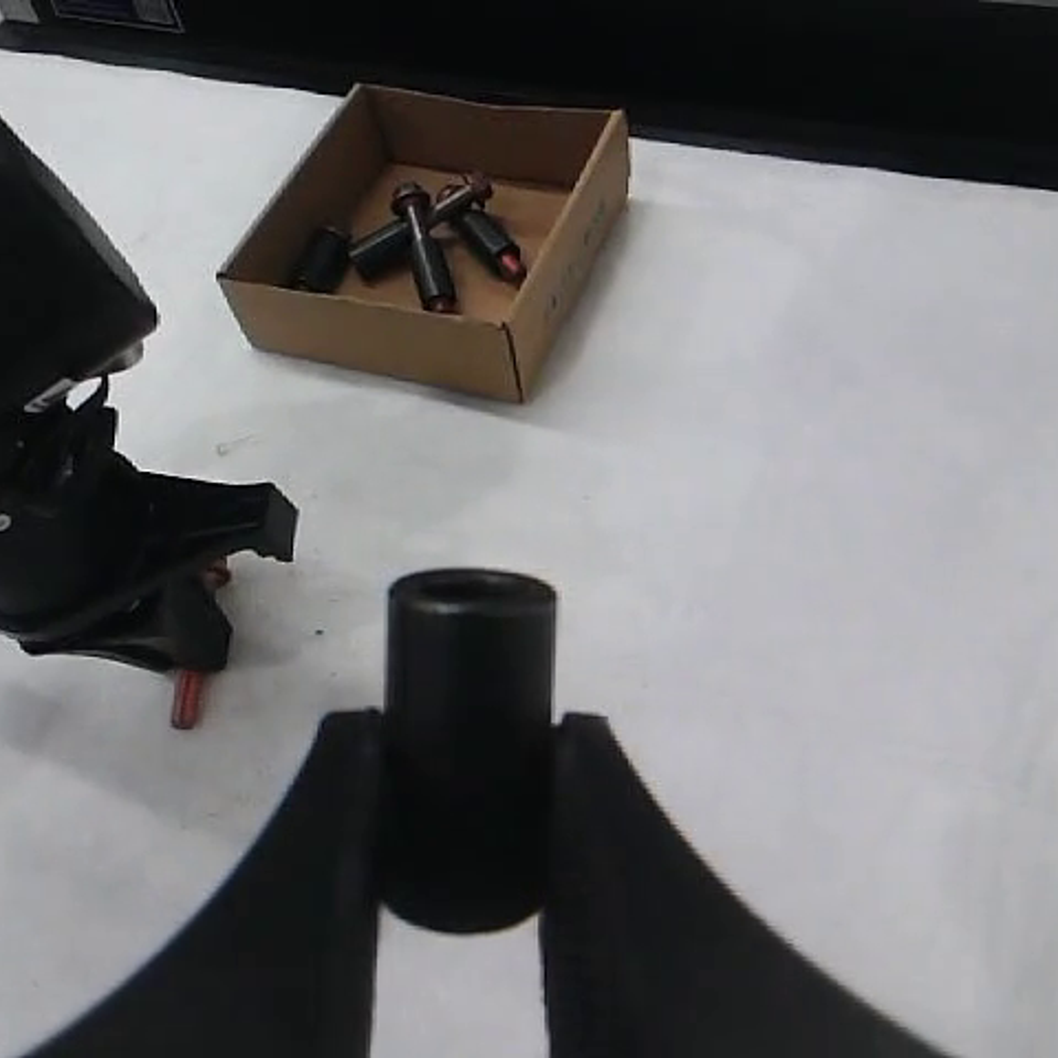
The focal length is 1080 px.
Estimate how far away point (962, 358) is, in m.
0.471
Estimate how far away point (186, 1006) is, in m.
0.064
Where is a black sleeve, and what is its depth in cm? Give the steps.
Location: (470, 640)
Endpoints: (387, 748), (552, 754)
Apparent size = sqrt((552 - 387)**2 + (754 - 748)**2) = 165 px
Physical size ~ 1.7 cm
Depth = focal length * physical size / apparent size = 1080 * 1.7 / 165 = 11.1 cm
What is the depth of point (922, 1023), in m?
0.332
